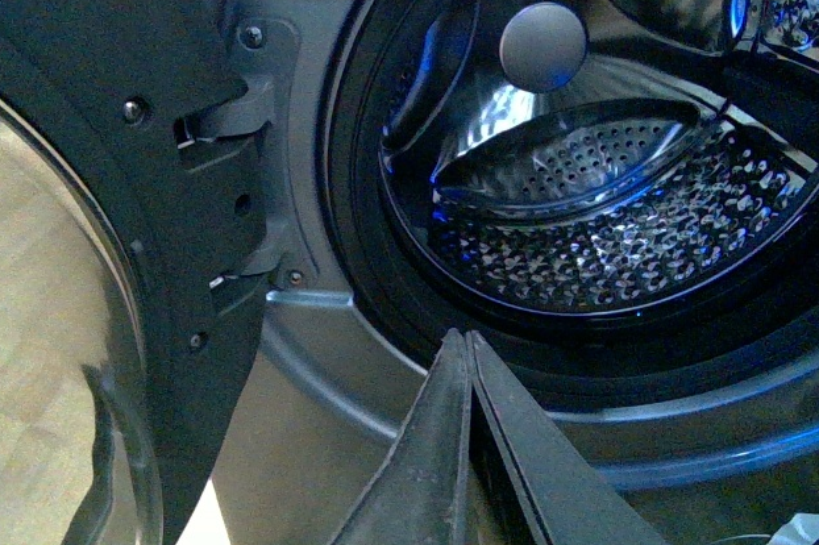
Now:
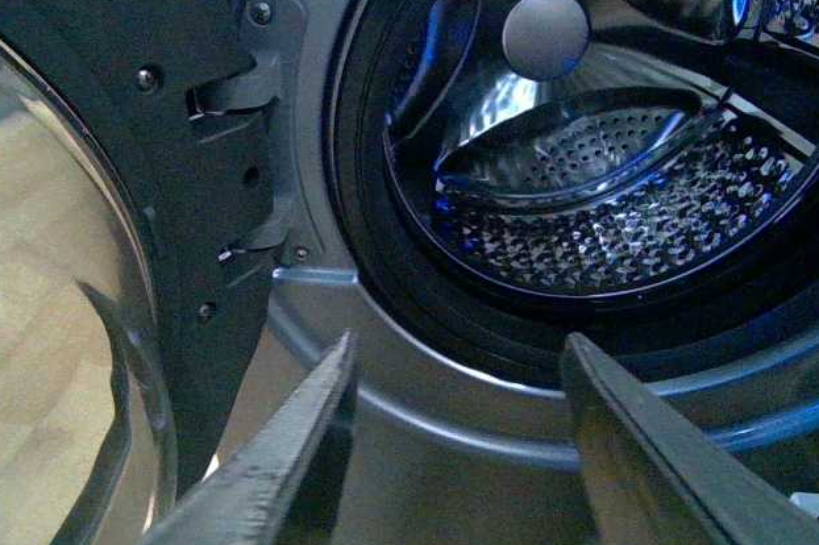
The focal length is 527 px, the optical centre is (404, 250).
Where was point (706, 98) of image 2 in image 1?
[704, 109]
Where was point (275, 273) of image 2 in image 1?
[269, 296]
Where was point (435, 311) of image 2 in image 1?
[432, 333]
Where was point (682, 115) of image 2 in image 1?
[680, 126]
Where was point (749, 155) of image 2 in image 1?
[748, 168]
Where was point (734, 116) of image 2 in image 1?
[732, 128]
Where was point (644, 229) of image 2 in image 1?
[643, 242]
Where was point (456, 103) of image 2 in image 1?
[453, 114]
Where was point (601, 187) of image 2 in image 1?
[599, 198]
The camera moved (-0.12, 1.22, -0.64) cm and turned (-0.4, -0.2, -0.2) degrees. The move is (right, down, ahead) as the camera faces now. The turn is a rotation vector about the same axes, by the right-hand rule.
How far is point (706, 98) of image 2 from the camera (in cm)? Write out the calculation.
In image 1: (704, 109)
Lens distortion: small
With the camera's turn undone = (704, 109) rotated by (0.4, 0.2, 0.2) degrees = (708, 106)
Shift in y = 106 − 98 = 8 px, too small to triangulate
Depth by eye ≈ 71.0 cm
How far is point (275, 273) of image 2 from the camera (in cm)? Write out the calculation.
In image 1: (269, 296)
Lens distortion: small
With the camera's turn undone = (269, 296) rotated by (0.4, 0.2, 0.2) degrees = (271, 292)
Shift in y = 292 − 273 = 19 px
Pixels from centre = 292 − 250 = 42 px
Depth = (focal length × move down − pixels from centre × move ahead) ÷ shift = (527 × 1.22 − 42 × (-0.64)) ÷ 19 = (642.94 − (-26.88)) ÷ 19 = 669.82 ÷ 19 = 35.3 cm
